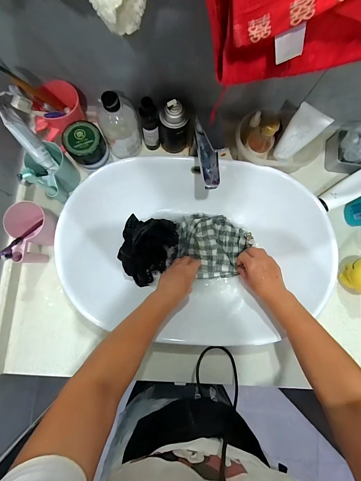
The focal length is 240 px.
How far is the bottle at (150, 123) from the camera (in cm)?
50.5
